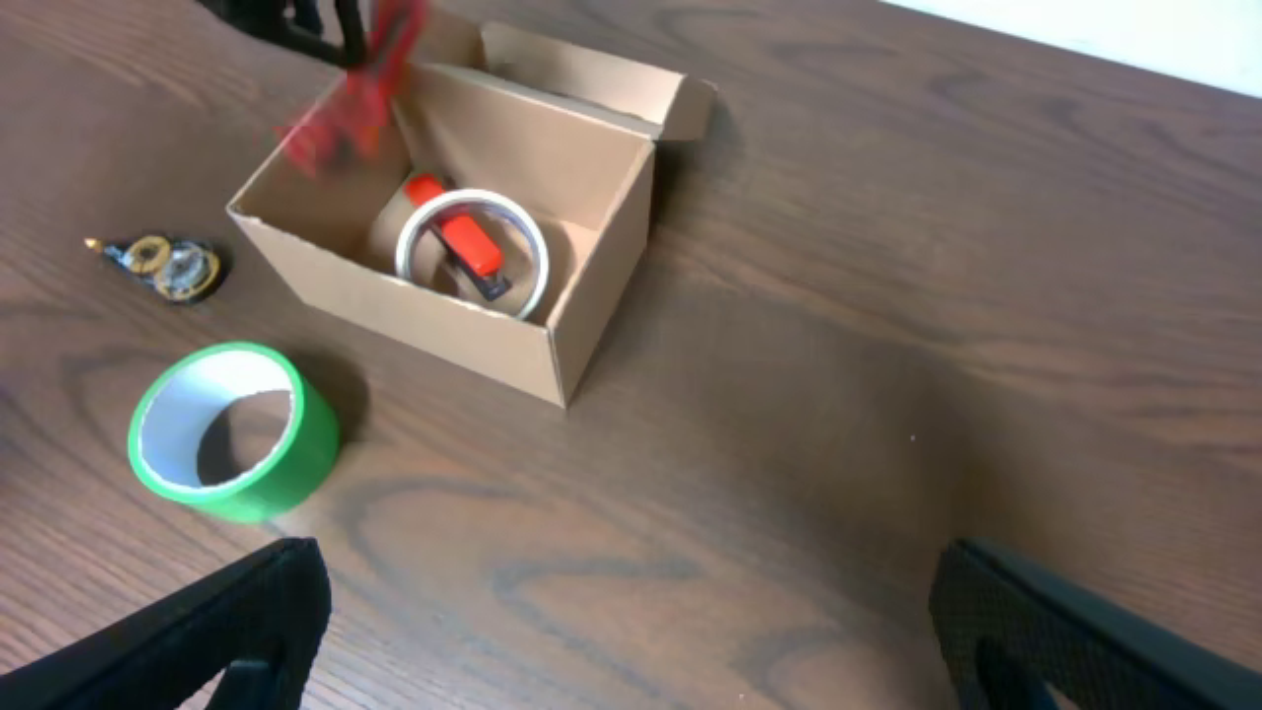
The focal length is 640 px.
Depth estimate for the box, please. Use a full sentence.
The box lies at roughly 0.384m from the camera.
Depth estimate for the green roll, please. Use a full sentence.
The green roll lies at roughly 0.368m from the camera.
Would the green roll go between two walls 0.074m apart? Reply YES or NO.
NO.
